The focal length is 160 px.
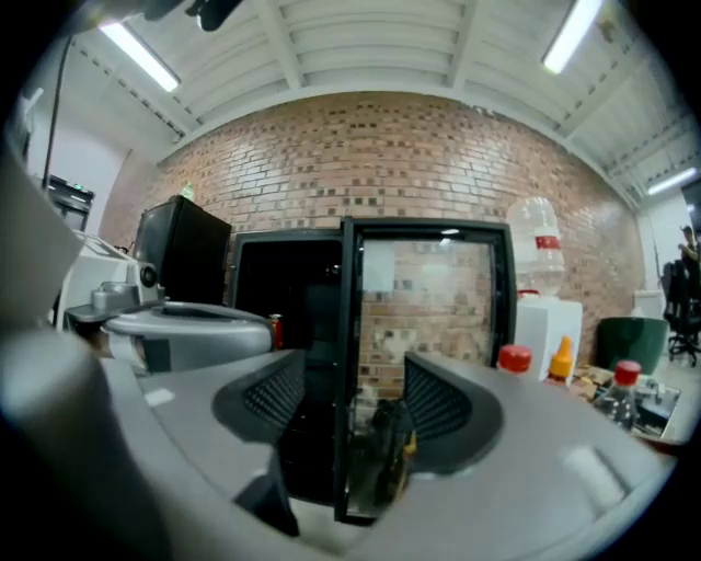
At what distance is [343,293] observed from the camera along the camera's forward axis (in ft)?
1.071

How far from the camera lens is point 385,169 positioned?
2.693 ft

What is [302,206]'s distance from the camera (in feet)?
2.776

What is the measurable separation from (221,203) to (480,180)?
1.685m

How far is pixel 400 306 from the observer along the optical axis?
340 millimetres

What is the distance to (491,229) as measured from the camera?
0.289 m

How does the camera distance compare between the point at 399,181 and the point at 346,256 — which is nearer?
the point at 346,256

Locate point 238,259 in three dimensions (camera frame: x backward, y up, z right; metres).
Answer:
(-0.441, 0.046, -0.340)

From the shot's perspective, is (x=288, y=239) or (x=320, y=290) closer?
(x=288, y=239)

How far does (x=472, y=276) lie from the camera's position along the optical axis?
0.314 m

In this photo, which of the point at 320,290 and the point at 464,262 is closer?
the point at 464,262

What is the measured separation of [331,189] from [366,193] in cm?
19.4

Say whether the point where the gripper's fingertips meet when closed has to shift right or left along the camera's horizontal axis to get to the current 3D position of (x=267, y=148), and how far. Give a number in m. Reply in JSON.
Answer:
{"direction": "left", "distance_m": 0.587}

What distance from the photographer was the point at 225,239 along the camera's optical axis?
0.793 metres

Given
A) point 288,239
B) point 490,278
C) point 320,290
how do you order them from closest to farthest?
point 490,278, point 288,239, point 320,290

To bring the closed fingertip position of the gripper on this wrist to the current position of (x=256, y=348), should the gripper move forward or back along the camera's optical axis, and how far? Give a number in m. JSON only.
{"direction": "back", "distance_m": 0.022}

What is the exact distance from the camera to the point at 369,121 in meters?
0.871

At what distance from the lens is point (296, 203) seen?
85.3 cm

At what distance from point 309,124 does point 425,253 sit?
126.5 centimetres

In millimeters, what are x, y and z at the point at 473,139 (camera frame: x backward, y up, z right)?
(-788, 930, 843)

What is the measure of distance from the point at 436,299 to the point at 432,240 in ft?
0.421

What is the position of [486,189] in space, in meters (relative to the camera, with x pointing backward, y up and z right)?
(-0.749, 0.506, 0.801)

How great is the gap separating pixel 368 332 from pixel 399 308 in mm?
83

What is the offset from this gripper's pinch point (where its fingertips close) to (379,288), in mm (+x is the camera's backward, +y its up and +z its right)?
(-242, 23, 67)

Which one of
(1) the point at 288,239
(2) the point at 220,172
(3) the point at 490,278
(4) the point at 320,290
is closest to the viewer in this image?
(3) the point at 490,278

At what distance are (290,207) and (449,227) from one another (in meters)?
0.816

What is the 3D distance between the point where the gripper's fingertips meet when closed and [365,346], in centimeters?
25.7
